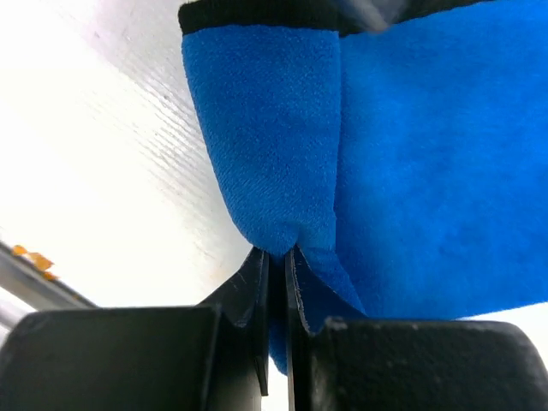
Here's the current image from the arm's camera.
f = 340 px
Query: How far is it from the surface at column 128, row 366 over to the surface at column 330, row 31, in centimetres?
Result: Straight line: 12.2 cm.
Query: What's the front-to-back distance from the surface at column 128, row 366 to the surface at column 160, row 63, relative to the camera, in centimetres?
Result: It's 10.9 cm deeper.
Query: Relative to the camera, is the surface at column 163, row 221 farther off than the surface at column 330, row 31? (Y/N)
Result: Y
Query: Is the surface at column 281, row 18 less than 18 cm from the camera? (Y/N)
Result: Y
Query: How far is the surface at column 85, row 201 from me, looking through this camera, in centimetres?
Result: Maybe 15.4 cm.
